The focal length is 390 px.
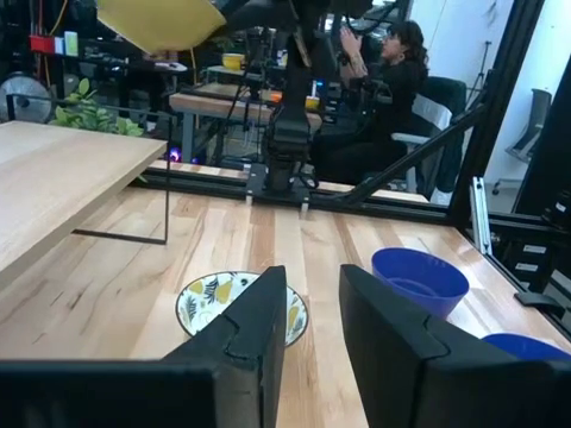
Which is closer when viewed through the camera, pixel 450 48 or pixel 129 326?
pixel 129 326

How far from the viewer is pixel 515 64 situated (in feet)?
2.247

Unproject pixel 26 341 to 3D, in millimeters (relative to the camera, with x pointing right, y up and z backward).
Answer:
(-242, -120, -352)

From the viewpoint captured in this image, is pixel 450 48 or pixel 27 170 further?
pixel 450 48

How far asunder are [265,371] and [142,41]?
1.090 ft

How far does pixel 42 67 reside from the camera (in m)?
3.642

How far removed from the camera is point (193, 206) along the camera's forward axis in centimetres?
70.8

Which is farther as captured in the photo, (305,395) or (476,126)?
(476,126)

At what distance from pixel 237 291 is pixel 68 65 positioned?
13.433 feet

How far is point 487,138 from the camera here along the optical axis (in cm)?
73.5

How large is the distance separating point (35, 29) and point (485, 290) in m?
4.401

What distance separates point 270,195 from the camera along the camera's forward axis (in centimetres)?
74.8

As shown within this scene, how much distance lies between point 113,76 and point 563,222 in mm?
3781

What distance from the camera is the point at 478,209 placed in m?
0.740

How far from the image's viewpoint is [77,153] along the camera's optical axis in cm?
40.1

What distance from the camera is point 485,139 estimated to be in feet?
2.416

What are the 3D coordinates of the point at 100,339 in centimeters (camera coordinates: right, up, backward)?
(-18.0, -12.2, -36.9)

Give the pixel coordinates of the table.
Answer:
(344, 274)
